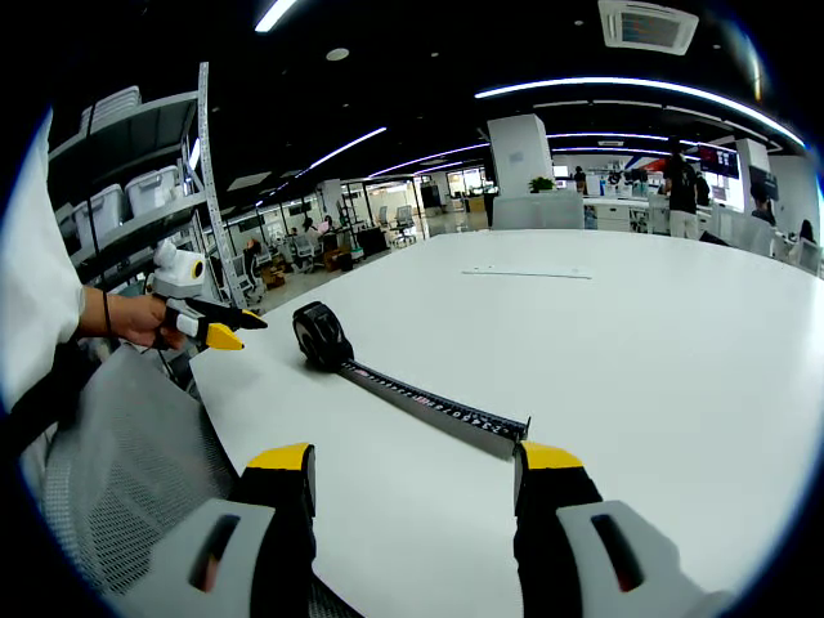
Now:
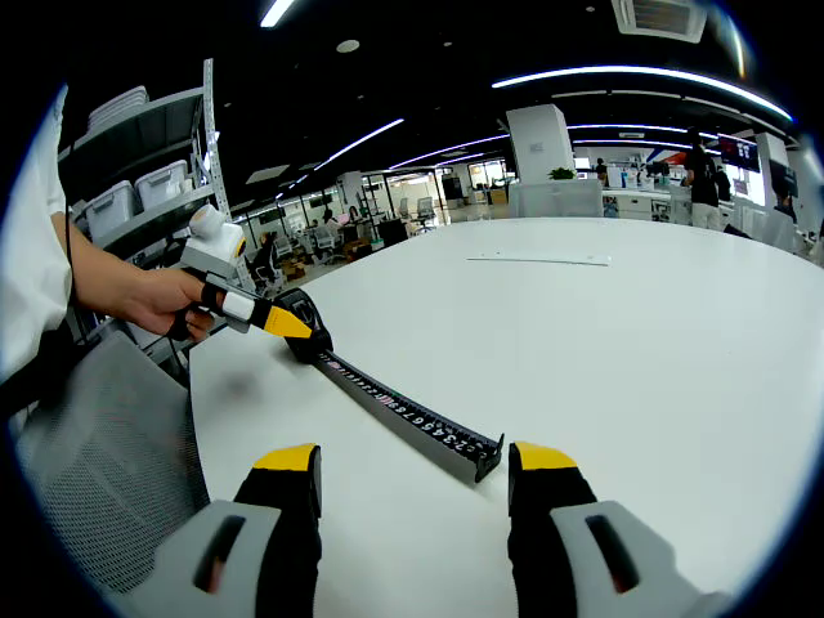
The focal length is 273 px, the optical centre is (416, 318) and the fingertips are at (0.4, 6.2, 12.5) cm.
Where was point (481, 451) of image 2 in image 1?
[514, 432]
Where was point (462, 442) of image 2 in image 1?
[497, 427]
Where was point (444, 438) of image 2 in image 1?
[482, 425]
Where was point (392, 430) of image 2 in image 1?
[431, 424]
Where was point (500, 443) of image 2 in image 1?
[527, 424]
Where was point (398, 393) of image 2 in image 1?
[432, 394]
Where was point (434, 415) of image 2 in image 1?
[469, 408]
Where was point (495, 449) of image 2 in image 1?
[523, 429]
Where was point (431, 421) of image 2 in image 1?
[468, 414]
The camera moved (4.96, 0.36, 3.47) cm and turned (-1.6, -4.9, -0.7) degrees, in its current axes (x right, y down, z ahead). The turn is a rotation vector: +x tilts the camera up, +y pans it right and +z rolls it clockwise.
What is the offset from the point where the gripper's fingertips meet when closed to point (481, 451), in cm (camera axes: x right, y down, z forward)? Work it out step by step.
Match in image 1: (514, 432)
Lens distortion: too large to triangulate
Depth ≈ 14.1 cm
Right of the camera ≈ 3.8 cm
Down from the camera ≈ 7.7 cm
From the fingertips = (right, down, depth) − fingertips = (3.8, 7.7, 14.1) − (0.4, 6.2, 12.5) = (3.4, 1.5, 1.6) cm
Between the fingers? no
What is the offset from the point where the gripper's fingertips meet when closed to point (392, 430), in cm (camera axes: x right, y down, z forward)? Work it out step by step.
Match in image 1: (431, 424)
Lens distortion: small
With the camera's turn undone = (431, 424) rotated by (1.6, 4.9, 0.7) degrees = (453, 416)
Parallax in x = 453 − 392 = 61 px
Pixels from centre = 453 − 416 = 37 px
Depth = (focal length × move right − pixels from centre × move ahead) / parallax = (273 × 4.96 − 37 × 3.47) / 61 = (1354.08 − 128.39) / 61 = 1225.69 / 61 = 20.1 cm
Right of the camera ≈ -1.9 cm
Down from the camera ≈ 8.7 cm
From the fingertips = (right, down, depth) − fingertips = (-1.9, 8.7, 20.1) − (0.4, 6.2, 12.5) = (-2.3, 2.5, 7.6) cm
Between the fingers? no
